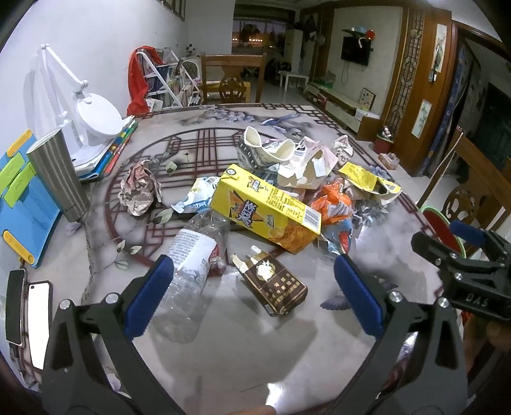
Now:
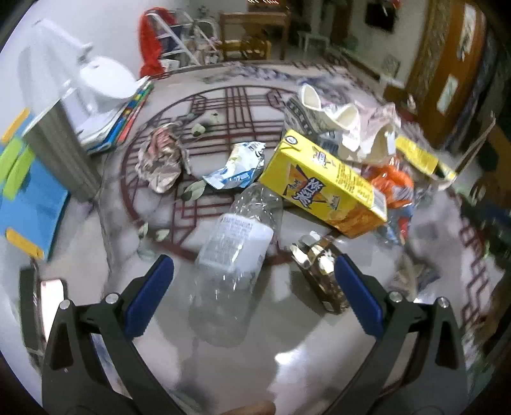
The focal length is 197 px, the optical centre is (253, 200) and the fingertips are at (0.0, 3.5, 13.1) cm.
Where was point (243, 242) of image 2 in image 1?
[191, 248]
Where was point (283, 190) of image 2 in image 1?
[228, 212]
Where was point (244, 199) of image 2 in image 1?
[196, 220]
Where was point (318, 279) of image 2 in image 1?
[257, 285]
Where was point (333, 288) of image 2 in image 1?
[272, 292]
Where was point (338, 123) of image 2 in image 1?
[275, 156]
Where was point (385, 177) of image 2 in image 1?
[325, 198]
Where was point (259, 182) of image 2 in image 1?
[210, 207]
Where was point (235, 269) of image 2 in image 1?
[184, 271]
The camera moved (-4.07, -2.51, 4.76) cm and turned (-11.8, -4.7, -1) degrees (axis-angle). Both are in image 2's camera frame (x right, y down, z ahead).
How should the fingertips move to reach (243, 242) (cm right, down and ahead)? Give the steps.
Match in image 1: (191, 248)
Lens distortion: too large to triangulate
Estimated depth ≈ 15.4 cm
Right of the camera = (x − centre x) × depth / focal length = (243 − 253) × 15.4 / 197 = -0.8 cm
Down from the camera = (y − centre y) × depth / focal length = (242 − 200) × 15.4 / 197 = 3.3 cm
Offset = (right, down, depth) − fingertips = (-0.8, 3.3, 15.4) − (0.0, 3.5, 13.1) = (-0.8, -0.2, 2.3) cm
Would the fingertips close on that exact spot? no
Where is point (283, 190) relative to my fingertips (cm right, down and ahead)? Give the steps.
Match in image 1: (228, 212)
Lens distortion: small
With the camera's turn undone = (228, 212) rotated by (11.8, 4.7, 1) degrees = (244, 171)
Shift in x = 244 − 283 = -39 px
Pixels from centre = 244 − 253 = -9 px
Depth = (focal length × move right − pixels from centre × move ahead) / shift = (197 × (-4.07) − (-9) × 4.76) / (-39) = (-801.79 − (-42.84)) / (-39) = -758.95 / (-39) = 19.5 cm
Right of the camera = (x − centre x) × depth / focal length = (283 − 253) × 19.5 / 197 = 3.0 cm
Down from the camera = (y − centre y) × depth / focal length = (190 − 200) × 19.5 / 197 = -1.0 cm
Offset = (right, down, depth) − fingertips = (3.0, -1.0, 19.5) − (0.0, 3.5, 13.1) = (3.0, -4.5, 6.4) cm
Would the fingertips close on that exact spot? no
